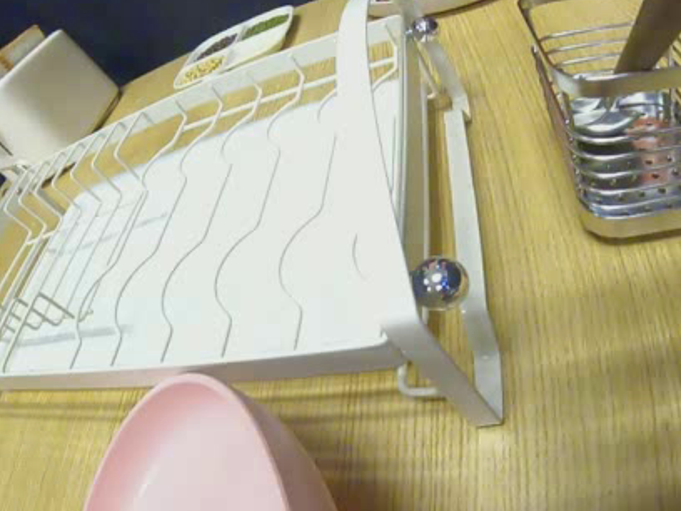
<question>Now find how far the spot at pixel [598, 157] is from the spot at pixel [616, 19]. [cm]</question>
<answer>About 24.6 cm apart.</answer>
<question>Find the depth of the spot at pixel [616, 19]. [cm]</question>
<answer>The camera is 33.5 cm from the spot at pixel [616, 19].</answer>
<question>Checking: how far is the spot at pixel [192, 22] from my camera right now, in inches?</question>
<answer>29.0 in.</answer>
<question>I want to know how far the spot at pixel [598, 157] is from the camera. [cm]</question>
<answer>Approximately 18.6 cm.</answer>
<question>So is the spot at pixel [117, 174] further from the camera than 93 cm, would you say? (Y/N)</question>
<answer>N</answer>
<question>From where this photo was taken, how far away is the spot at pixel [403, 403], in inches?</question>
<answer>Roughly 8.7 in.</answer>
